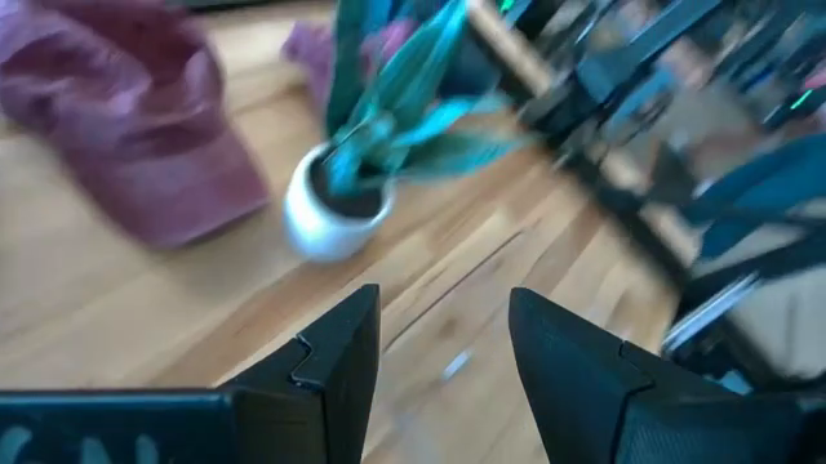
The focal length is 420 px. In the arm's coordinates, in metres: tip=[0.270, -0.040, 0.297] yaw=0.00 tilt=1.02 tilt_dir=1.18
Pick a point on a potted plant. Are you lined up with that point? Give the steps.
Potted plant: at (391, 143)
Going straight down, the gripper lands at: (228, 432)
Offset right in the picture ~ 0.044 m
Offset up in the picture ~ 0.185 m
Picture right, in the arm's axes = (cos(yaw), sin(yaw)) = (cos(0.00), sin(0.00)) = (1.000, 0.000)
Picture up, in the arm's axes = (-sin(yaw), cos(yaw)) = (0.000, 1.000)
Move = offset right * picture right + offset up * picture up = 0.044 * (1.000, 0.000) + 0.185 * (0.000, 1.000) = (0.044, 0.185) m
Goal = tip + move = (0.270, -0.040) + (0.044, 0.185) = (0.314, 0.145) m
Distance to move = sqrt(0.044**2 + 0.185**2) = 0.190 m
Lined up (within 0.02 m)? 0.190 >= 0.02, so no
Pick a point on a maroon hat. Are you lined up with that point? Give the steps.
Maroon hat: at (112, 84)
Going straight down, the gripper lands at: (228, 432)
Offset right in the picture ~ -0.163 m
Offset up in the picture ~ 0.264 m
Picture right, in the arm's axes = (cos(yaw), sin(yaw)) = (cos(0.00), sin(0.00)) = (1.000, 0.000)
Picture up, in the arm's axes = (-sin(yaw), cos(yaw)) = (0.000, 1.000)
Move = offset right * picture right + offset up * picture up = -0.163 * (1.000, 0.000) + 0.264 * (0.000, 1.000) = (-0.163, 0.264) m
Goal = tip + move = (0.270, -0.040) + (-0.163, 0.264) = (0.107, 0.224) m
Distance to move = sqrt((-0.163)**2 + 0.264**2) = 0.310 m
Lined up (within 0.02 m)? 0.310 >= 0.02, so no
